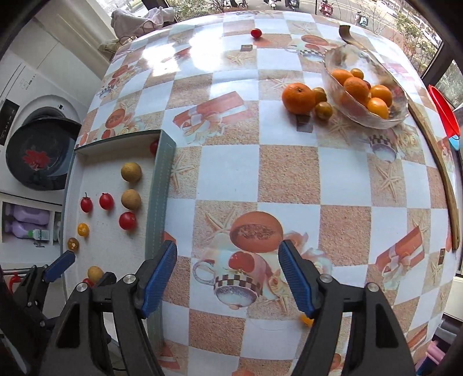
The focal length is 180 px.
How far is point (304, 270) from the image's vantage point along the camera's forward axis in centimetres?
7.8

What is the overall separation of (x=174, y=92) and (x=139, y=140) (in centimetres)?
9.8

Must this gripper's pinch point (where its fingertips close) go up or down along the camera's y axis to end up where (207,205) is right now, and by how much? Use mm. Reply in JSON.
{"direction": "up", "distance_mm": 28}

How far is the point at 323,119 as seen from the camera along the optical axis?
0.576 feet

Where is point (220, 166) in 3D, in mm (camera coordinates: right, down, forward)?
(-7, -33, 192)

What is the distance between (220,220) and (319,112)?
0.541ft

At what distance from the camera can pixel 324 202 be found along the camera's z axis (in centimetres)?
16.3

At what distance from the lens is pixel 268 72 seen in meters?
0.201

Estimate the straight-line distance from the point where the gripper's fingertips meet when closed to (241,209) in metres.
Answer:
0.058

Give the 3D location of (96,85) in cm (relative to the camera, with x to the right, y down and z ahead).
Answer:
(-93.6, -80.9, 82.2)

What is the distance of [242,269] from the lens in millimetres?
170

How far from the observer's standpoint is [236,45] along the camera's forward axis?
0.224 m

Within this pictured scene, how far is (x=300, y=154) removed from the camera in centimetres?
17.6

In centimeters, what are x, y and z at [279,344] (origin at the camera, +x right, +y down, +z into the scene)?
(6.0, 16.8, 14.5)

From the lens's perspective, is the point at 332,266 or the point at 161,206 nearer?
the point at 332,266

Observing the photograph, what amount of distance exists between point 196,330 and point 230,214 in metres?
0.148

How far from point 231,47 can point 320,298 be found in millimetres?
343

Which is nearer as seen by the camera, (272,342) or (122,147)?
(272,342)

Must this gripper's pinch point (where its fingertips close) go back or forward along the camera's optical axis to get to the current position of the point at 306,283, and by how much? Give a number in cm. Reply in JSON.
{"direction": "back", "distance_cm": 6.0}

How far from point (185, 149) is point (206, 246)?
11.6 cm

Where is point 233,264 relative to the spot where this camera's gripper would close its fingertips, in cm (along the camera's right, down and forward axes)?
(0.6, 3.2, 4.3)

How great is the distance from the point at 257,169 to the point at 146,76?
28.1cm

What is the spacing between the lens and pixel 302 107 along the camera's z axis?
163mm

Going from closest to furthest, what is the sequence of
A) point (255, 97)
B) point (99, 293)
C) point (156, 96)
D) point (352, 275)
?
point (99, 293)
point (352, 275)
point (255, 97)
point (156, 96)

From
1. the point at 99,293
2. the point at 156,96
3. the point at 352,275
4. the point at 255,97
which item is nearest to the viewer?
the point at 99,293

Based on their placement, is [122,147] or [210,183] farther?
[122,147]

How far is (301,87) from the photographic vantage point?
0.154m
